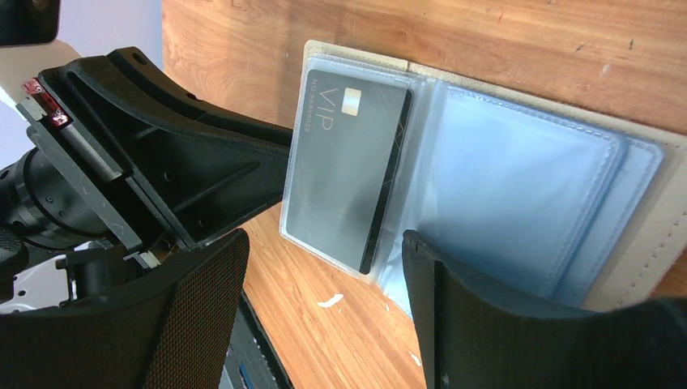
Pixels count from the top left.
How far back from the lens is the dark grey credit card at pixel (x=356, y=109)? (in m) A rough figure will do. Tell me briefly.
The dark grey credit card at pixel (x=356, y=109) appears at a camera distance of 0.15 m.
